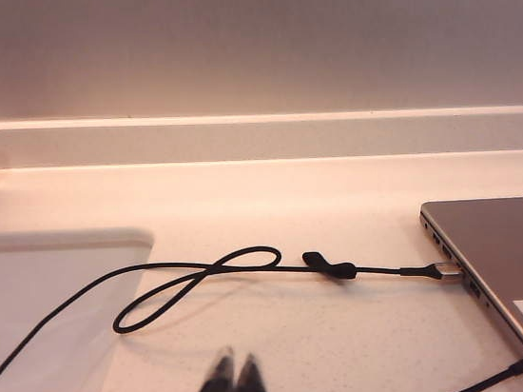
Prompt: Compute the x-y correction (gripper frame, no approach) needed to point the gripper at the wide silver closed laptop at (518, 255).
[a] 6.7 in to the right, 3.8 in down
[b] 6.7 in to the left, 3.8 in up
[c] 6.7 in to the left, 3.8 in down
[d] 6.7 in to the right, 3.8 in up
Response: [a]

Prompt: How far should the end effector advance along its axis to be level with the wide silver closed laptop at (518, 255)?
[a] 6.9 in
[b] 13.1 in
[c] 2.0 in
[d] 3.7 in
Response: [a]

